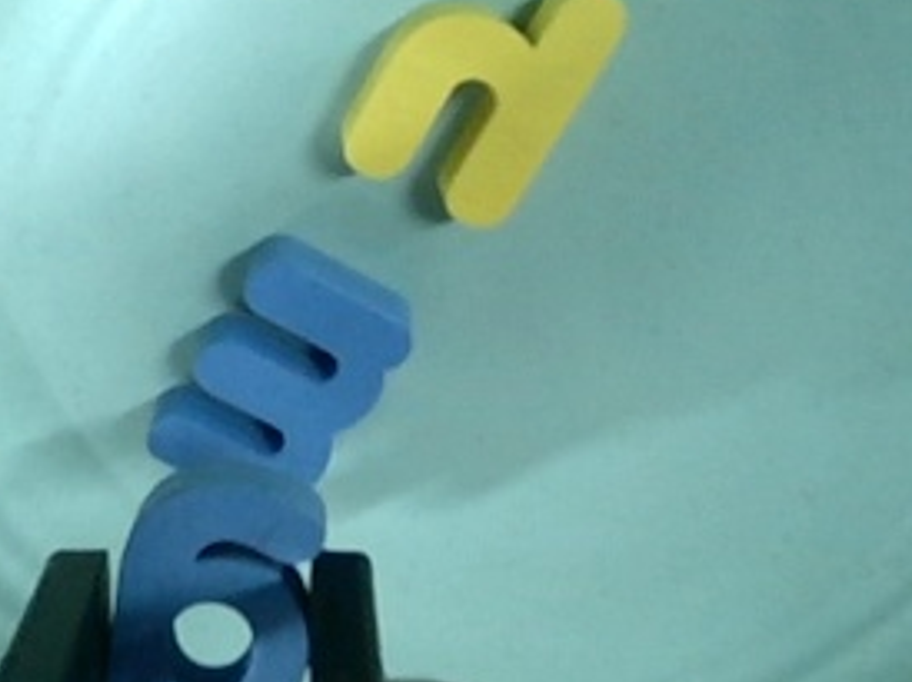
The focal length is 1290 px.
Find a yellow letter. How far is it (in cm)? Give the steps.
Pixel: (444, 48)
Endpoints: (397, 27), (560, 129)
Span in pixels = √((560 - 397)² + (129 - 27)²) = 192 px
Real span ≈ 2.4 cm
Distance = focal length × real span / span in pixels = 1290 × 2.4 / 192 = 16.1 cm
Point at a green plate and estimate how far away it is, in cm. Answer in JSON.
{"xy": [863, 387], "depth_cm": 17.9}
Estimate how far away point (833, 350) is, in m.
0.177
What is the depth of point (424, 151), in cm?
16.9
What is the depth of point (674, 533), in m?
0.190
